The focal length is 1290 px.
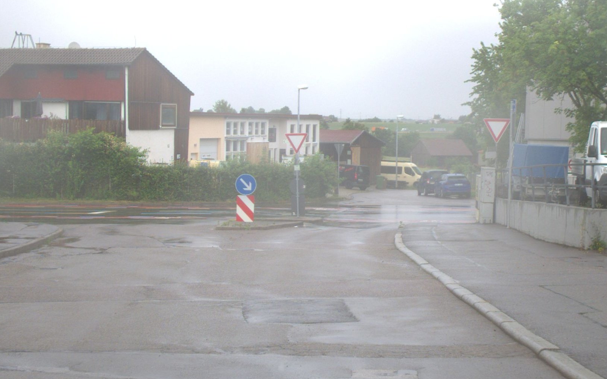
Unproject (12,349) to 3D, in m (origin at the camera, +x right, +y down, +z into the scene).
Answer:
(-2.60, 1.43, 11.56)

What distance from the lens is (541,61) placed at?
127 ft

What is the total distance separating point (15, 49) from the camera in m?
78.2

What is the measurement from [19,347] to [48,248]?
16.4 metres

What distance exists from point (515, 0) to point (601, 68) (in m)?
5.56

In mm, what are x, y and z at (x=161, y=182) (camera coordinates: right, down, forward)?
(-7170, -349, 65055)

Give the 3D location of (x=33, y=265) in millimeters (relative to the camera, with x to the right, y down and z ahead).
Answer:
(-4624, 1296, 22092)

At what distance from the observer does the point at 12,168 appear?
216ft

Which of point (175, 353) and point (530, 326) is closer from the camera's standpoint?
point (175, 353)

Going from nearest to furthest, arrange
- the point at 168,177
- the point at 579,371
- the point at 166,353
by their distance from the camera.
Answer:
the point at 579,371 < the point at 166,353 < the point at 168,177

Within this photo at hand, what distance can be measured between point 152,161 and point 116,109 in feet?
38.6

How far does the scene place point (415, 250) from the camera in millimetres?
25717

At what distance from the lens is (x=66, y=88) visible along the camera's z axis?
3010 inches

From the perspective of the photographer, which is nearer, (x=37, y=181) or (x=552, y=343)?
(x=552, y=343)

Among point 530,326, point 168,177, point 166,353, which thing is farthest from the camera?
point 168,177

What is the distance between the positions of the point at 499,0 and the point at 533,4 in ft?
4.28

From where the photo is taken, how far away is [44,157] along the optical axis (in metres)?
66.2

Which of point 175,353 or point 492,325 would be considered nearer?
point 175,353

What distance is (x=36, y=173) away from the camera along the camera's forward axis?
6608 centimetres

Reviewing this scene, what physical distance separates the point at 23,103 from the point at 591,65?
47779 mm

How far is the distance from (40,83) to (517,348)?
68032 mm

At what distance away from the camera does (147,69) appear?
73944mm

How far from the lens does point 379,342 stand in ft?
40.4
